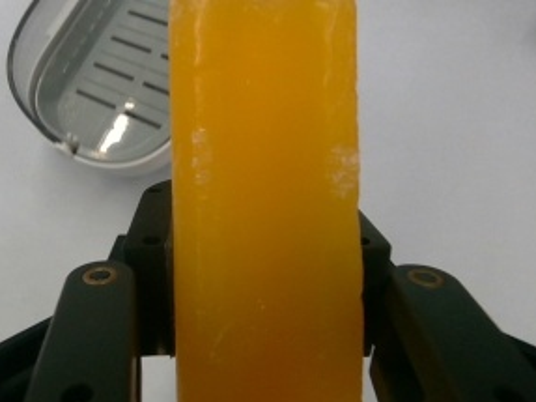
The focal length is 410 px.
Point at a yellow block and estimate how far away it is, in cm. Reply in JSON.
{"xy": [264, 51], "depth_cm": 7.1}
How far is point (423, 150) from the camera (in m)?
0.225
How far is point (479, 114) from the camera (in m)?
0.229
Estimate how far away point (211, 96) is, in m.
0.072
